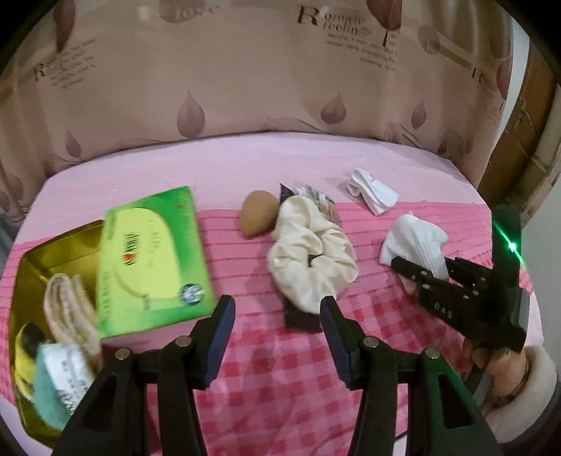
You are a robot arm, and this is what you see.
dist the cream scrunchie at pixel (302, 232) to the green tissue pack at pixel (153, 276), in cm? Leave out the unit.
12.2

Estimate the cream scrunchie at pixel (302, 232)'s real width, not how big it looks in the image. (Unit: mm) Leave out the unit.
80

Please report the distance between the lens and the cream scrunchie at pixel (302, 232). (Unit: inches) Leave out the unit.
7.0

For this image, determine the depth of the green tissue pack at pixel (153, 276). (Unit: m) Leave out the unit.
0.132

